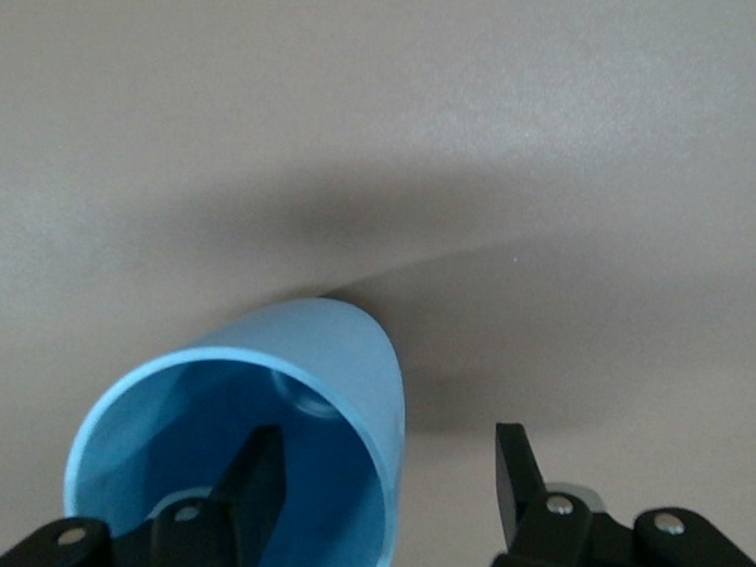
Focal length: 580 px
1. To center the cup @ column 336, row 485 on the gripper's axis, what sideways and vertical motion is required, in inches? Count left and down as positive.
0.8, 1.2
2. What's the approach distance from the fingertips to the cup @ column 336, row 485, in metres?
0.034
